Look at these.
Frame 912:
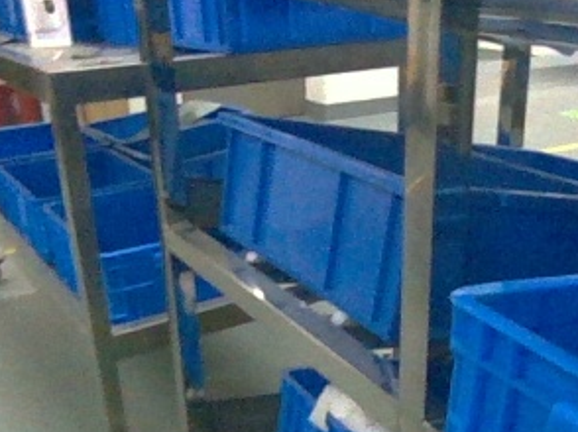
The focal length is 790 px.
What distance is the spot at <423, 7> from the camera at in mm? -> 599 millimeters.
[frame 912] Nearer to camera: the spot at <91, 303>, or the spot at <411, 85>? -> The spot at <411, 85>.
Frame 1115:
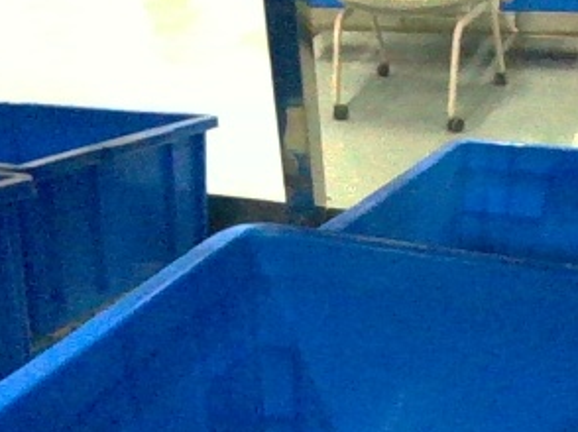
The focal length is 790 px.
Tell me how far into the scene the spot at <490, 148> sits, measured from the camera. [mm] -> 850 millimeters.
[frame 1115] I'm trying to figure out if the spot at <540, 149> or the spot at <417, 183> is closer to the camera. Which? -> The spot at <417, 183>.
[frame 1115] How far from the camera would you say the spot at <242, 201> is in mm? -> 1026 millimeters.
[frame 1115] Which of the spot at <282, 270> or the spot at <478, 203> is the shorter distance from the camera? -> The spot at <282, 270>.
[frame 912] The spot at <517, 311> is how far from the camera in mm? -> 493 millimeters.
